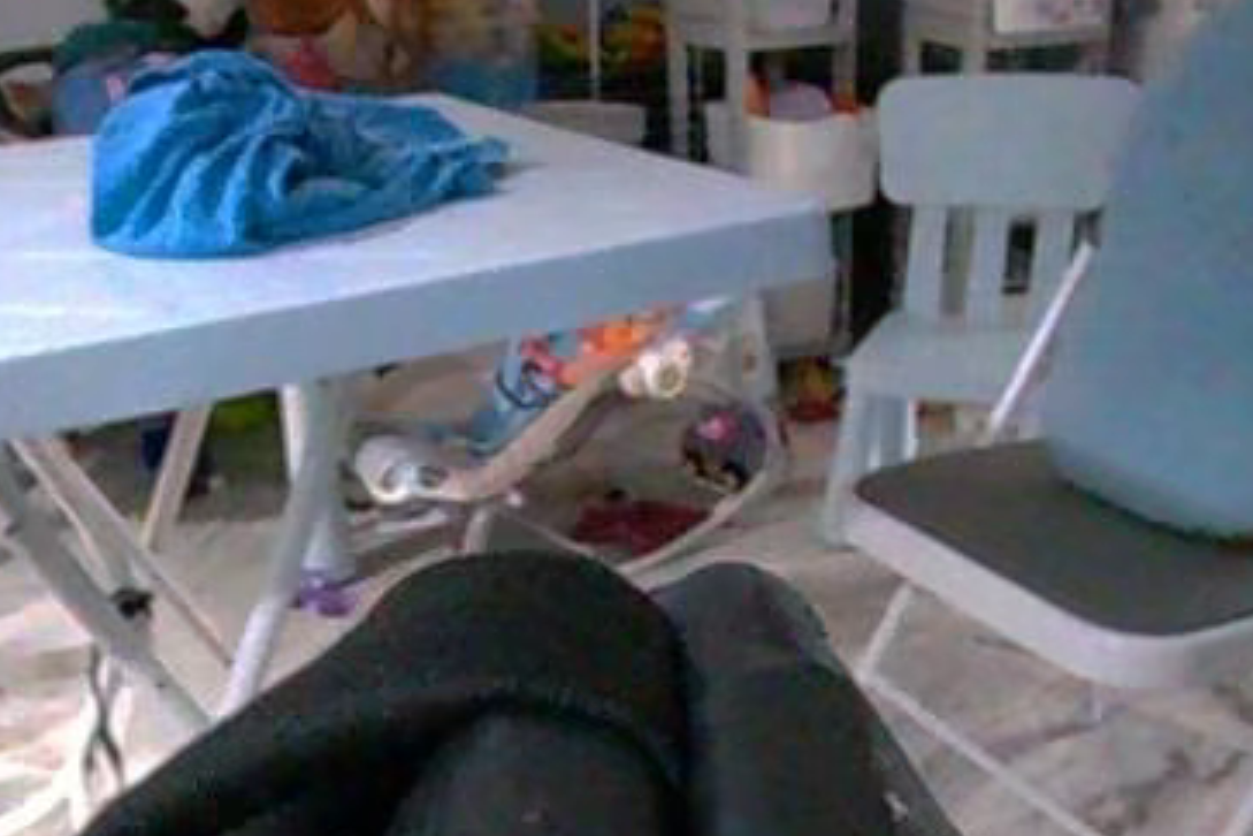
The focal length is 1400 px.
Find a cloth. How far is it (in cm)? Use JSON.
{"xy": [219, 160], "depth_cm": 80.0}
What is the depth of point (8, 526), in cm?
90.2
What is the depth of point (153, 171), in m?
0.82
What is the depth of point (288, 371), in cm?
69.9
